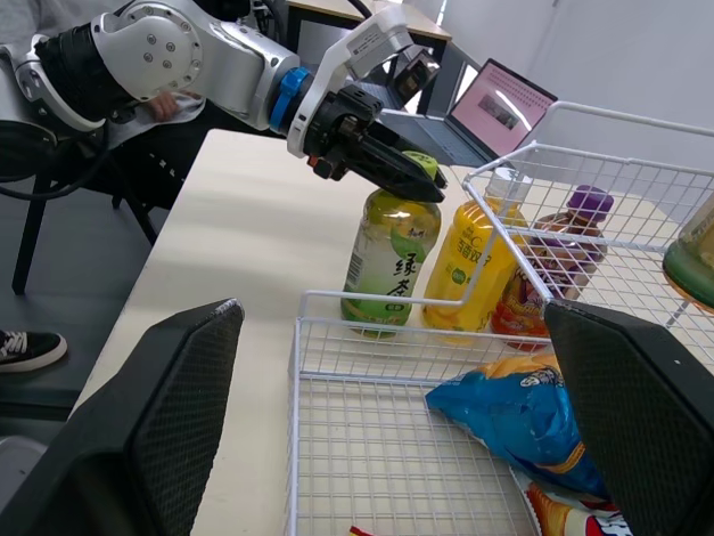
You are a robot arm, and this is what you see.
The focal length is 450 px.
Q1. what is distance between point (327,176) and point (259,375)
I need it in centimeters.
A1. approx. 15.6 cm

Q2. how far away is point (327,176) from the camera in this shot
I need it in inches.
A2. approx. 13.4 in

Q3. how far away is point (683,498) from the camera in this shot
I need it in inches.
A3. approx. 2.4 in

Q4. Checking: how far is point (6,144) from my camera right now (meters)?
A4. approx. 0.302 m

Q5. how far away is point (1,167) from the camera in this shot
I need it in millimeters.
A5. approx. 312 mm

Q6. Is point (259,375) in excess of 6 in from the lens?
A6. yes

